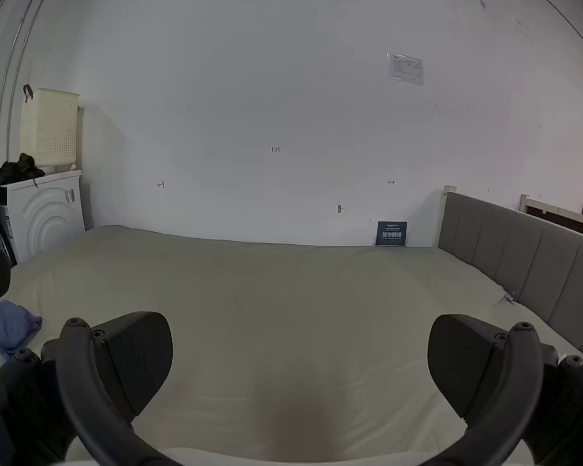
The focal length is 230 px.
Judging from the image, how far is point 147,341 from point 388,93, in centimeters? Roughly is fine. 128 centimeters.
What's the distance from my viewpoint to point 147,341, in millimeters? 73 millimeters.
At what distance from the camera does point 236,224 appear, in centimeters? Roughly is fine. 119 centimeters.
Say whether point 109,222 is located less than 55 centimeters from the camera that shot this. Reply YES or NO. NO.
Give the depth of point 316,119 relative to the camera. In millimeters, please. 1017 millimeters.
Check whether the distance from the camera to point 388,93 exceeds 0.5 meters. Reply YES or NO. YES.
